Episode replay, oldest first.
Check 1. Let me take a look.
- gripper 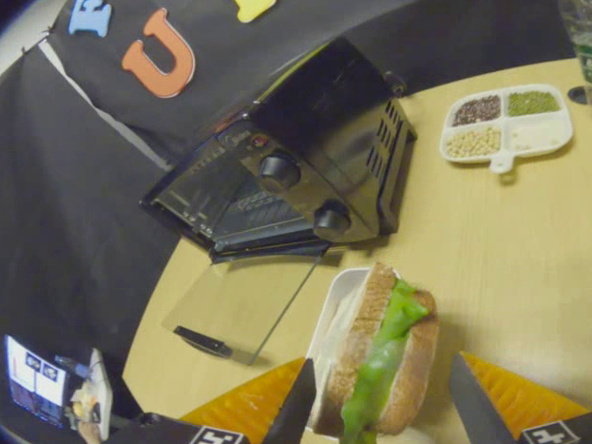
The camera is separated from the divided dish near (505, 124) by 27.2 cm.
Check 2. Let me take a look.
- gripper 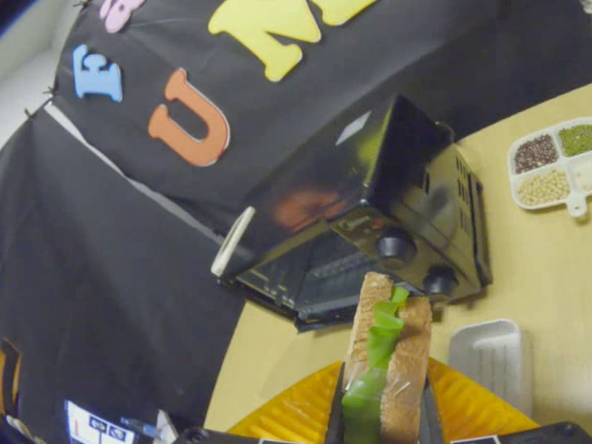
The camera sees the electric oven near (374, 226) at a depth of 22.1 cm.
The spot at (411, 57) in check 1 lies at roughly 47.9 cm from the camera.
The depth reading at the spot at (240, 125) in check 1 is 21.5 cm.
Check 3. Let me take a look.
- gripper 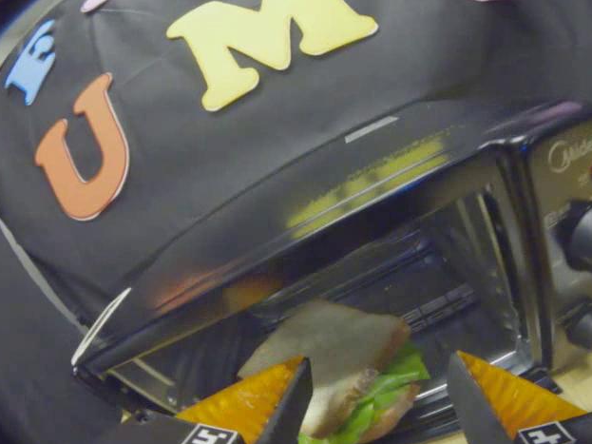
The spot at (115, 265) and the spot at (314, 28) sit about 67.5 cm from each other.
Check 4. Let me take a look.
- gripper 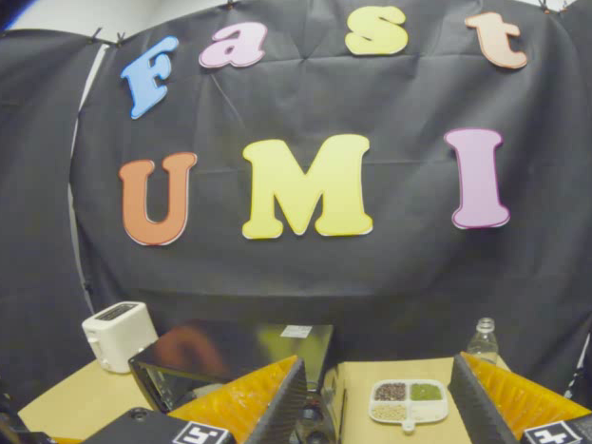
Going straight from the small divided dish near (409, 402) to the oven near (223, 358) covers 38.3 cm.
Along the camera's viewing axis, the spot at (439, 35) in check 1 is 41.3 cm out.
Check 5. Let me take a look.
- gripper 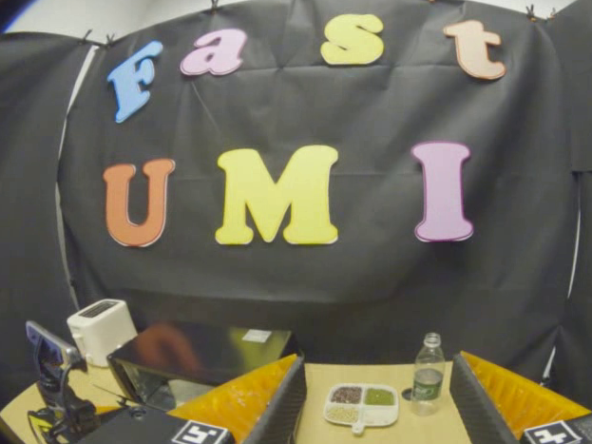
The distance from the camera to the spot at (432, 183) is 72.8 cm.
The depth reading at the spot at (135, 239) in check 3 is 58.7 cm.
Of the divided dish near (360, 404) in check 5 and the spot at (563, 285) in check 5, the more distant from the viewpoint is the spot at (563, 285) in check 5.
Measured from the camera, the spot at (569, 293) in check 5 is 61.9 cm away.
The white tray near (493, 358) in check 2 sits 20.8 cm from the camera.
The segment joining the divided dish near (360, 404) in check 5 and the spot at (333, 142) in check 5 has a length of 73.7 cm.
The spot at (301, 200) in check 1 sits 27.4 cm from the camera.
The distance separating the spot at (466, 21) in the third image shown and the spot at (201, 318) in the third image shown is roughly 62.9 cm.
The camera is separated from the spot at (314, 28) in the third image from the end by 43.5 cm.
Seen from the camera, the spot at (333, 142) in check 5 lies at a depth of 79.4 cm.
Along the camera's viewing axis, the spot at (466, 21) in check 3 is 37.8 cm out.
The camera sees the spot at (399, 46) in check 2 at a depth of 46.0 cm.
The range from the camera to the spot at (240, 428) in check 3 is 7.8 cm.
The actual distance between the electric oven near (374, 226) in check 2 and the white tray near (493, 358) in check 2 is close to 18.2 cm.
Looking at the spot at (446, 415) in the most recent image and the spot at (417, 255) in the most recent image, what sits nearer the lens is the spot at (446, 415) in the most recent image.
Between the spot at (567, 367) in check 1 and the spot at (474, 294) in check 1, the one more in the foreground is the spot at (567, 367) in check 1.
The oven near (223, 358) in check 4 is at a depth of 44.3 cm.
